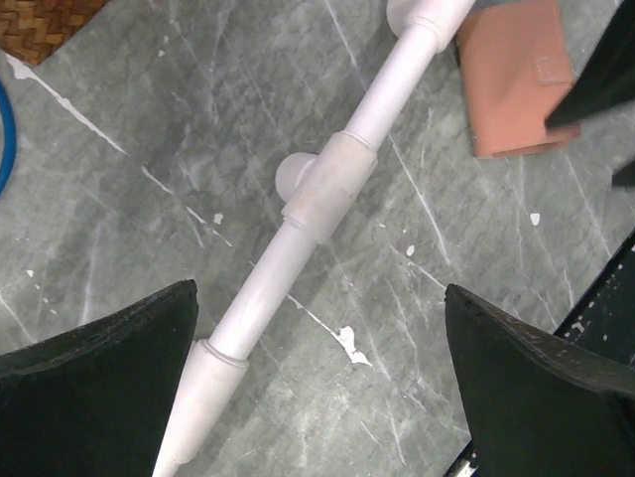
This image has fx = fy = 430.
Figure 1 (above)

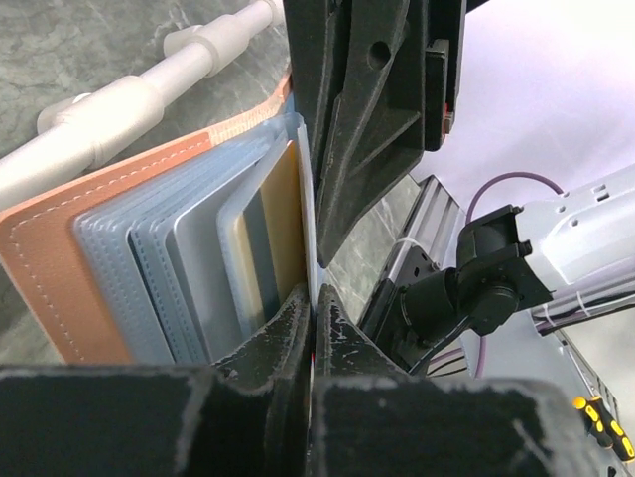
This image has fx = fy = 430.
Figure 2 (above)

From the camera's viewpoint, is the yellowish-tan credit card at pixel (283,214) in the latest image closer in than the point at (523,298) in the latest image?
yep
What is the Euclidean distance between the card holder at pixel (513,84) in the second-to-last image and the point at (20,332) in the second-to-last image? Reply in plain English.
It's about 38.1 centimetres.
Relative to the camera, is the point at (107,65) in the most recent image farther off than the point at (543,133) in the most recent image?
nope
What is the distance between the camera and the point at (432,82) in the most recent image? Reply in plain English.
It's 18.1 centimetres away.
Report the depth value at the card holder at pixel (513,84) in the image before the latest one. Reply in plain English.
The depth is 30.2 centimetres.
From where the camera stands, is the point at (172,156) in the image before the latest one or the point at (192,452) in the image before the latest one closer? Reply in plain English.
The point at (192,452) in the image before the latest one is the nearer one.
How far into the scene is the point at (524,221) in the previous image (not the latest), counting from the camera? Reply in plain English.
Roughly 33.1 centimetres.
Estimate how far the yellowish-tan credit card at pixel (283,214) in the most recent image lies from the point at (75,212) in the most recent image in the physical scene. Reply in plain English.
approx 6.1 centimetres
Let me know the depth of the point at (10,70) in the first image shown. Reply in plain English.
The depth is 29.3 centimetres.
